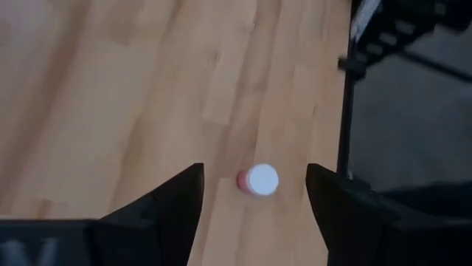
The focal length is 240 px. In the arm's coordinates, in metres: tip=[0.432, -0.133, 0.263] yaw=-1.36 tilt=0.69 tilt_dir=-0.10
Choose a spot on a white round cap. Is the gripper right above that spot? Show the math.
White round cap: at (262, 176)
Going straight down, the gripper lands at: (202, 199)
Offset right in the picture ≈ 0.067 m
Offset up in the picture ≈ 0.026 m
Picture right, in the arm's axes = (cos(yaw), sin(yaw)) = (cos(-1.36), sin(-1.36)) = (0.209, -0.978)
Picture up, in the arm's axes = (-sin(yaw), cos(yaw)) = (0.978, 0.209)
Move = offset right × picture right + offset up × picture up = 0.067 × (0.209, -0.978) + 0.026 × (0.978, 0.209) = (0.039, -0.060) m
New position = tip + move = (0.432, -0.133) + (0.039, -0.060) = (0.471, -0.193) m
Distance to move = √(0.039² + (-0.060)²) = 0.072 m
Lined up (within 0.02 m)? 0.072 ≥ 0.02, so no
